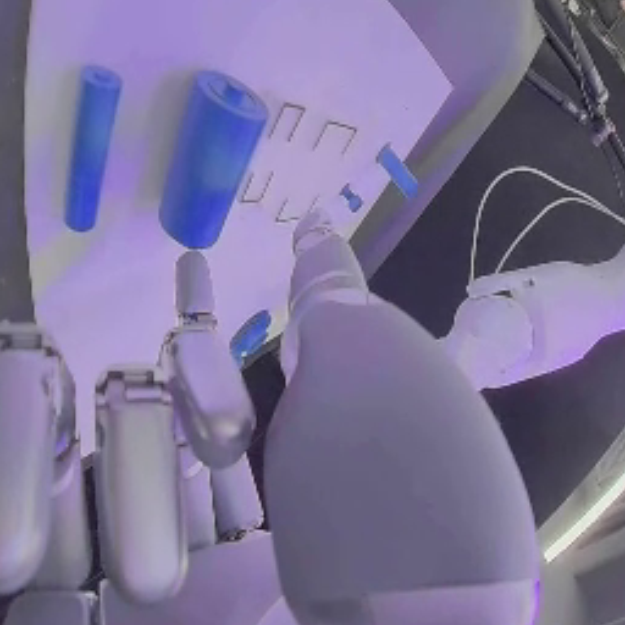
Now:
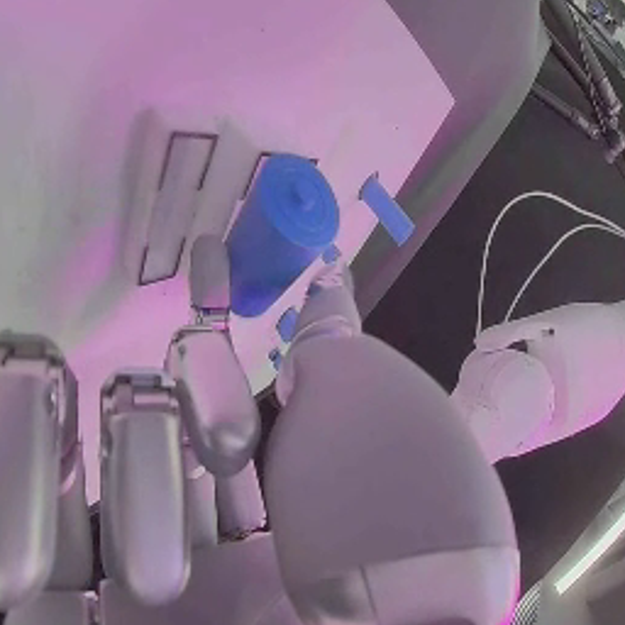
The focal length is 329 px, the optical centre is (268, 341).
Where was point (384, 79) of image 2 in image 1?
[400, 73]
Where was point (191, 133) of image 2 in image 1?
[292, 105]
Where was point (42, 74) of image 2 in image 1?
[220, 57]
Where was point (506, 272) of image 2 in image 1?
[496, 233]
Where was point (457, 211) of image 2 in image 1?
[455, 181]
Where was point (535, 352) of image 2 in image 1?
[517, 298]
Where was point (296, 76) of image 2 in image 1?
[345, 72]
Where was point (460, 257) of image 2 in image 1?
[457, 223]
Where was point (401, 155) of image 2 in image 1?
[408, 128]
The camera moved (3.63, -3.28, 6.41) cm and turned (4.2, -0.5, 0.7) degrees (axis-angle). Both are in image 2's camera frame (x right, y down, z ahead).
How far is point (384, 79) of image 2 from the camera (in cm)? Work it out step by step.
Same point in image 1: (400, 73)
Lens distortion: too large to triangulate
Depth ~ 15.6 cm
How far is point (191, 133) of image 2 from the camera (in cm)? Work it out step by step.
Same point in image 1: (292, 105)
Lens distortion: too large to triangulate
Depth ~ 9.2 cm
